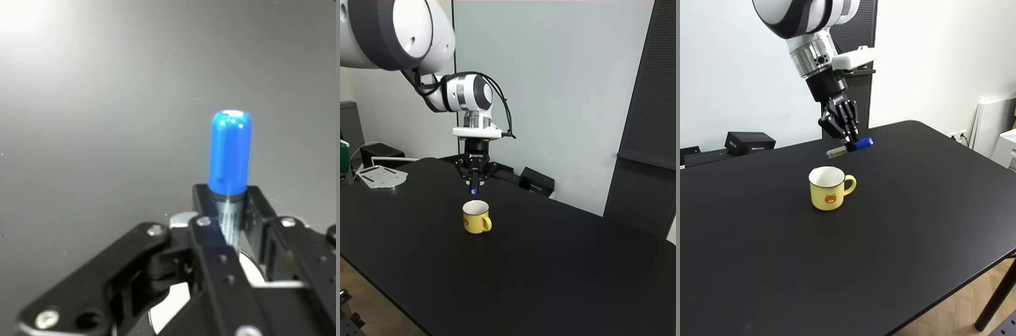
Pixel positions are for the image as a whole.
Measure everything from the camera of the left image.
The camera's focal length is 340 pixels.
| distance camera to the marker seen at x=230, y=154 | 15.4 cm |
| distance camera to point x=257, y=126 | 37.0 cm |
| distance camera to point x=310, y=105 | 37.5 cm |
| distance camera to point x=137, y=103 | 36.9 cm |
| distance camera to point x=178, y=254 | 12.0 cm |
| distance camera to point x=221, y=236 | 11.9 cm |
